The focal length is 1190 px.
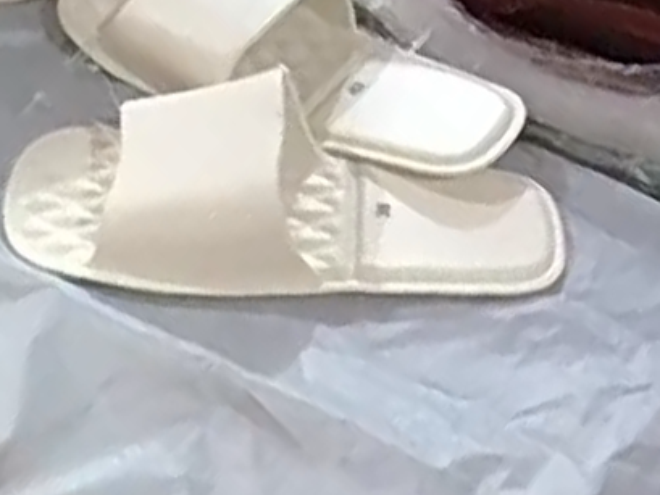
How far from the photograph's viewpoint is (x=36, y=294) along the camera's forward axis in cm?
55.4

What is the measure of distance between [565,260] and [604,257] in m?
0.021

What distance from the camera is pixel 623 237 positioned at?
0.613 meters

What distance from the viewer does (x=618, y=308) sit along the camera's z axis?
57.5 cm

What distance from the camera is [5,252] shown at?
0.575 metres

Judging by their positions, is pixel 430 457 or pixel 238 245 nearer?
pixel 430 457

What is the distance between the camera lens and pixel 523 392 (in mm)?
533

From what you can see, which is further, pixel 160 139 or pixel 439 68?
pixel 439 68

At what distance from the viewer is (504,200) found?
0.612 meters

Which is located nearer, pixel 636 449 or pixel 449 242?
pixel 636 449

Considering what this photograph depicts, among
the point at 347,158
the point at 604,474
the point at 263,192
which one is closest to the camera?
the point at 604,474

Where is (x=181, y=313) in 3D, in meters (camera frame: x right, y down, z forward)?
(-0.067, 0.030, 0.545)

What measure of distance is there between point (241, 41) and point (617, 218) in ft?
0.731

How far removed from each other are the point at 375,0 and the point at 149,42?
0.139 metres

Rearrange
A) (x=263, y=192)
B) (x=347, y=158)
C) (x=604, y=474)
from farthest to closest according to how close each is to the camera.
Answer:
(x=347, y=158)
(x=263, y=192)
(x=604, y=474)

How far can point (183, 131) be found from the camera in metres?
0.582

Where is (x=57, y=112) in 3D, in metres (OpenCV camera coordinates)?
(-0.146, -0.073, 0.643)

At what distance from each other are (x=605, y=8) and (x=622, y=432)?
0.871 ft

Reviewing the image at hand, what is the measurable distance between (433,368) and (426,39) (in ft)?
0.737

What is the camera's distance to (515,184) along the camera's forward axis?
622 mm

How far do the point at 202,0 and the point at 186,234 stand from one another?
6.78 inches

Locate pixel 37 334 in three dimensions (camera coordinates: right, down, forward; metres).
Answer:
(-0.128, 0.038, 0.536)

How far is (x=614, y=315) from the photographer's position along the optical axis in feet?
1.874
